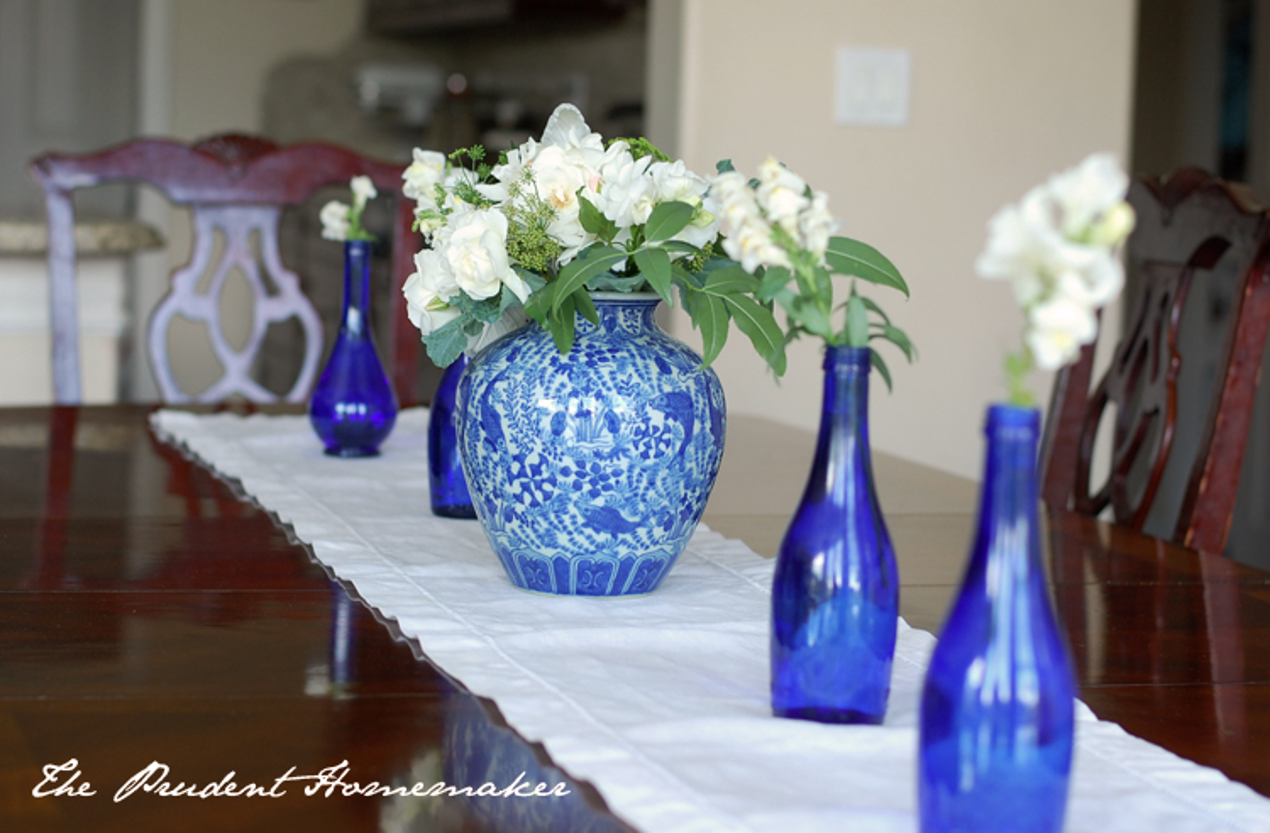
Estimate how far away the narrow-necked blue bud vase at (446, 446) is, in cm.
188.2
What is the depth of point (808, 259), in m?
1.393
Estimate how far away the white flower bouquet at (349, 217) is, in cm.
211.0
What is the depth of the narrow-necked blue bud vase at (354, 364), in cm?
209.7
